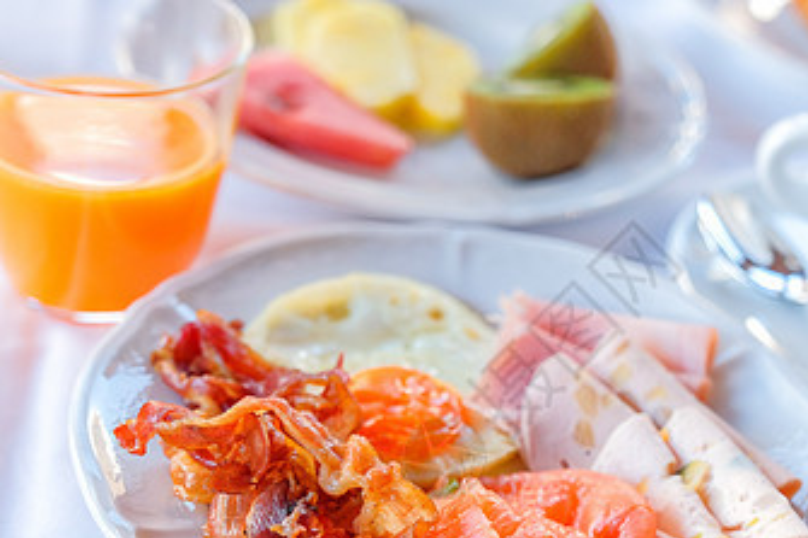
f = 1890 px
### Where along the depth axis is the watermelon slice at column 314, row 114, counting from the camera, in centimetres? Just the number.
70.0

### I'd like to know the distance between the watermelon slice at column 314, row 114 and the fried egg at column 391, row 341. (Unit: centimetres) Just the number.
13.4

